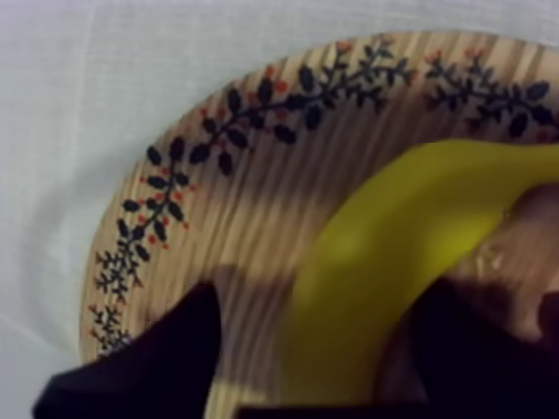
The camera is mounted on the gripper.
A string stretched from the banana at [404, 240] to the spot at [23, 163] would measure 181 mm.
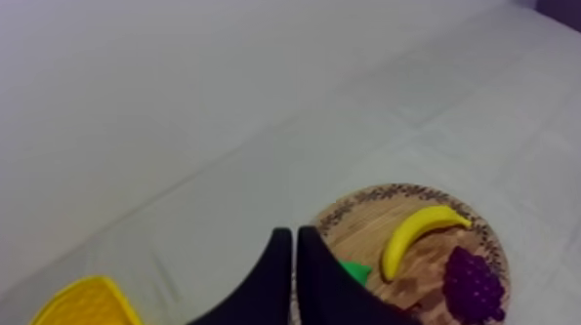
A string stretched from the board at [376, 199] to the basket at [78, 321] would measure 510 mm.
